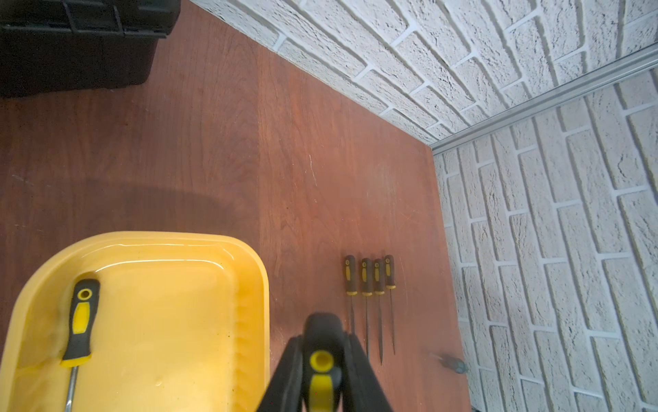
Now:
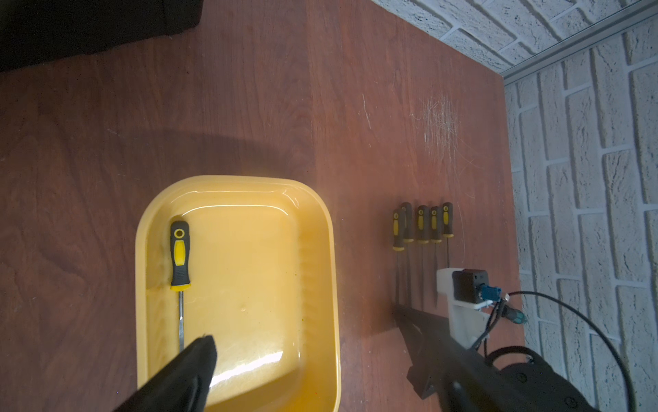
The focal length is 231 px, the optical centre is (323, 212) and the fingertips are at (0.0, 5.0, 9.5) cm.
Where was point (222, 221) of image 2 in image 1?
[145, 279]
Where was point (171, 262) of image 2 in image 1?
[68, 330]
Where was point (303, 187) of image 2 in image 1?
[239, 244]
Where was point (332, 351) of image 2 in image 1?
out of view
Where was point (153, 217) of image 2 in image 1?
[46, 277]
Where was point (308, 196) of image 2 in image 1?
[244, 252]
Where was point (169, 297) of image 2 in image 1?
[57, 376]
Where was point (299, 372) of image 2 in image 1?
out of view
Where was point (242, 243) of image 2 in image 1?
[166, 303]
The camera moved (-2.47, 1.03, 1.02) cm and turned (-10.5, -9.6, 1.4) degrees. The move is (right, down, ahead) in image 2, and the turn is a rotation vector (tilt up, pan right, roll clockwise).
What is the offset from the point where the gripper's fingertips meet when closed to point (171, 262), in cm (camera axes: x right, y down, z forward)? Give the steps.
Same point in image 1: (68, 330)
Lens distortion: small, but non-square pixels can throw off triangulation
Depth by eye ≈ 22.3 cm
Right of the camera ≈ -14.7 cm
Down from the camera ≈ 4.5 cm
From the fingertips = (right, down, depth) − fingertips = (-14.7, 4.5, 22.3) − (0.0, 5.0, 9.5) = (-14.7, -0.5, 12.8) cm
Would closing now pinch that exact spot? no
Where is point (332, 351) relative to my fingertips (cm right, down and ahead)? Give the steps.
Same point in image 1: out of view, so can't triangulate
Depth by eye ≈ 24.4 cm
Right of the camera ≈ 1.0 cm
Down from the camera ≈ 13.7 cm
From the fingertips = (right, down, depth) − fingertips = (1.0, 13.7, 24.4) − (0.0, 5.0, 9.5) = (1.0, 8.7, 14.9) cm
Would closing now pinch that exact spot? no
